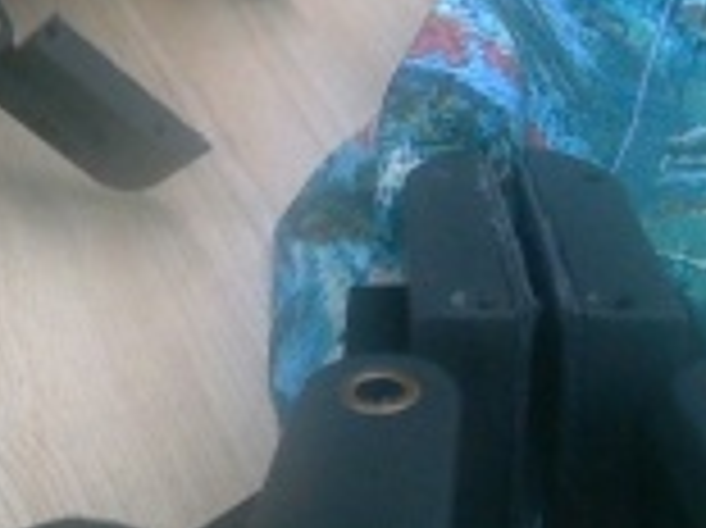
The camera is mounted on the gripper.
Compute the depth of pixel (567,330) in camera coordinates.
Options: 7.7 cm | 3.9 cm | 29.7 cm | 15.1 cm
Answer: 7.7 cm
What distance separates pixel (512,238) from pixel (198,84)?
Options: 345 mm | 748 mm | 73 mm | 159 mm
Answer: 159 mm
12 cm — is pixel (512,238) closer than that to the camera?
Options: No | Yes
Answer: Yes
